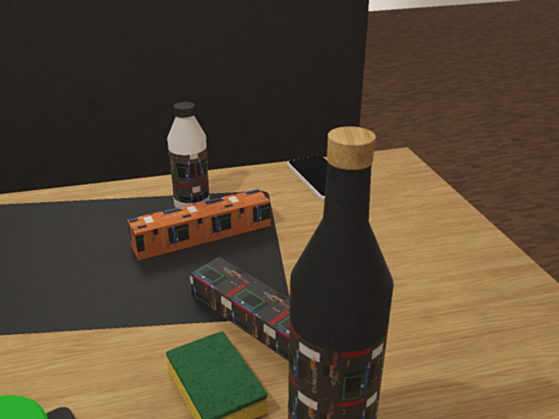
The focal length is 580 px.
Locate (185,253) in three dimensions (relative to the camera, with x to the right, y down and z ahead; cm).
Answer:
(-12.9, 6.1, 78.4)

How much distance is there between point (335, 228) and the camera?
1.293ft

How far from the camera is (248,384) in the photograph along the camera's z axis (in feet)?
1.81

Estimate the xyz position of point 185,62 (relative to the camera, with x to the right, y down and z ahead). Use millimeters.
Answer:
(-189, -296, 1161)

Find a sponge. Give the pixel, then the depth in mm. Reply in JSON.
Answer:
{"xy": [216, 380], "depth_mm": 555}

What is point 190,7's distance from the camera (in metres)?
1.11

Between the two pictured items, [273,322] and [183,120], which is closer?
[273,322]

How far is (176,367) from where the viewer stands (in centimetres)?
56.9

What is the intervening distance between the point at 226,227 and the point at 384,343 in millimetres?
408

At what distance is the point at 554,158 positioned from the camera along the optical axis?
2634 millimetres

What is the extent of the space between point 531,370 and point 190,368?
0.35m

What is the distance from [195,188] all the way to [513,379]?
493 millimetres

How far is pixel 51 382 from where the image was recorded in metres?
0.58

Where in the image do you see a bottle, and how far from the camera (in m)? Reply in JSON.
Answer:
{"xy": [340, 295], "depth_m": 0.399}

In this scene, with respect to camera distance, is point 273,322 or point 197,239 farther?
point 197,239

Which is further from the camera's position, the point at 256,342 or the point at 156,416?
the point at 256,342

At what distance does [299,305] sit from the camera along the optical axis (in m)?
0.42

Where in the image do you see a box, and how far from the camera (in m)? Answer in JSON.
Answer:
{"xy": [198, 224], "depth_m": 0.787}

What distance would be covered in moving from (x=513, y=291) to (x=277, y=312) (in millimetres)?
301

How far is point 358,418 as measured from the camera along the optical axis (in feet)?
1.51
